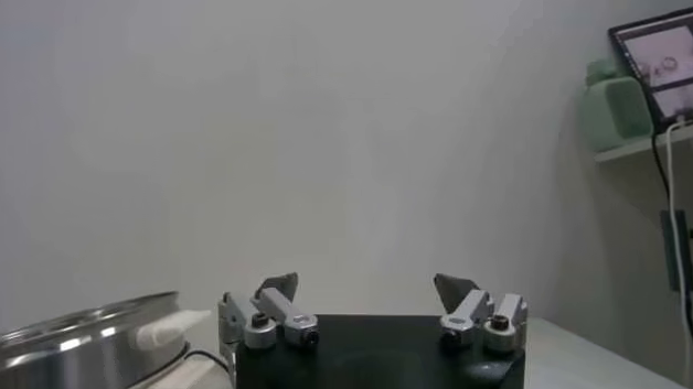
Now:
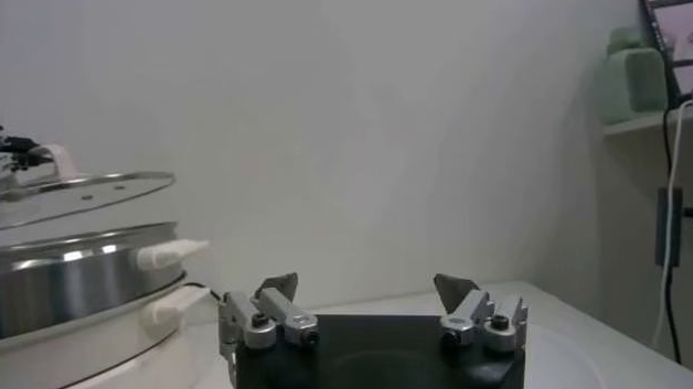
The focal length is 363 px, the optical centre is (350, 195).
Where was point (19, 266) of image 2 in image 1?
[13, 362]
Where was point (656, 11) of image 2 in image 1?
[626, 42]
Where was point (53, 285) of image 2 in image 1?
[49, 379]
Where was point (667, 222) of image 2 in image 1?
[674, 247]
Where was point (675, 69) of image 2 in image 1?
[655, 95]
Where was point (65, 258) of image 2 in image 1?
[62, 348]
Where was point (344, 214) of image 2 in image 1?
[347, 264]
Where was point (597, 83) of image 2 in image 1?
[582, 113]
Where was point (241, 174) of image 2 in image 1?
[240, 233]
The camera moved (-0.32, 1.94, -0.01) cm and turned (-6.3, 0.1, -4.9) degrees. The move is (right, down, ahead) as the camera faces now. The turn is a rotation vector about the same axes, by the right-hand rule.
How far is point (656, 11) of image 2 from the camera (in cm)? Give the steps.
In image 1: (626, 42)
Lens distortion: small
With the camera's turn undone = (626, 42) rotated by (6.3, -0.1, 4.9) degrees = (653, 19)
Parallax in y = 19 - 11 = 8 px, too small to triangulate
Estimated depth ≈ 79.8 cm
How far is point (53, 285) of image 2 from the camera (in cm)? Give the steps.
In image 1: (49, 379)
Lens distortion: small
With the camera's turn undone = (49, 379) rotated by (6.3, -0.1, 4.9) degrees = (49, 307)
Parallax in y = 307 - 285 = 22 px
Pixels from centre = 307 - 195 = 112 px
Depth = (focal length * move down - pixels from centre * move ahead) / parallax = (363 * 1.94 - 112 * (-0.01)) / 22 = (704.22 - (-1.12)) / 22 = 705.34 / 22 = 32.1 cm
